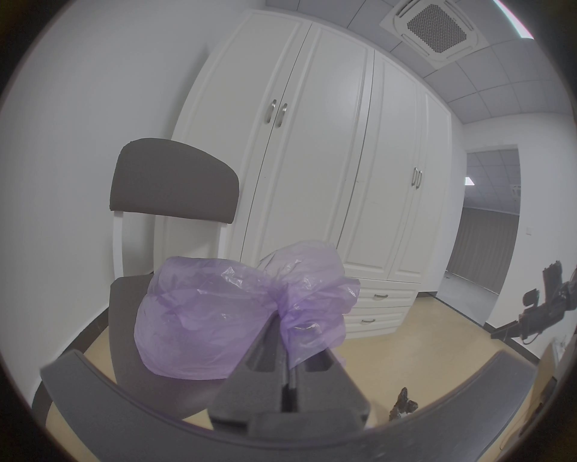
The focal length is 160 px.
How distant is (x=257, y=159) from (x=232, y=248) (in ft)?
1.180

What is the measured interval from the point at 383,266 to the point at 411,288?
378mm

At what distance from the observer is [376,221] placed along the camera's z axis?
0.690m

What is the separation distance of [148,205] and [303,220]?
0.527 m

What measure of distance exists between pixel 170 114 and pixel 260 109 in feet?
1.852

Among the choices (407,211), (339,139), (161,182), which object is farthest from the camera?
(407,211)

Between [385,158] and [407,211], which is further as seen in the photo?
[407,211]

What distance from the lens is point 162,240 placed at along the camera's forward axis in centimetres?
54.2

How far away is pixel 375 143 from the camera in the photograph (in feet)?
2.006

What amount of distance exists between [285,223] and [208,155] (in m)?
0.369

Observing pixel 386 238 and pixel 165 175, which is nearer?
pixel 165 175

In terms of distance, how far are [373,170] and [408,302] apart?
3.036 ft

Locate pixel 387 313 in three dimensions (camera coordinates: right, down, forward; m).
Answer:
(0.650, 0.542, 0.842)

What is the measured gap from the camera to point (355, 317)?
0.788m

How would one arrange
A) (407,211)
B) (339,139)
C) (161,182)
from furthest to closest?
(407,211) > (339,139) > (161,182)

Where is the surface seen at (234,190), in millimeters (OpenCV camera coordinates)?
(-186, -141, 515)

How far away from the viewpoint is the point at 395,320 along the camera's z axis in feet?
2.890

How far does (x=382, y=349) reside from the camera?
75.7 centimetres

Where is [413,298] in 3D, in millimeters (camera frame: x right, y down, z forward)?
(890, 478, 860)

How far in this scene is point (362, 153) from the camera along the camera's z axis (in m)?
0.612

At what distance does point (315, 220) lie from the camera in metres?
0.638

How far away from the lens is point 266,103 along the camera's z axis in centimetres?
50.9

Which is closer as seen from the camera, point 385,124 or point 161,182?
point 161,182
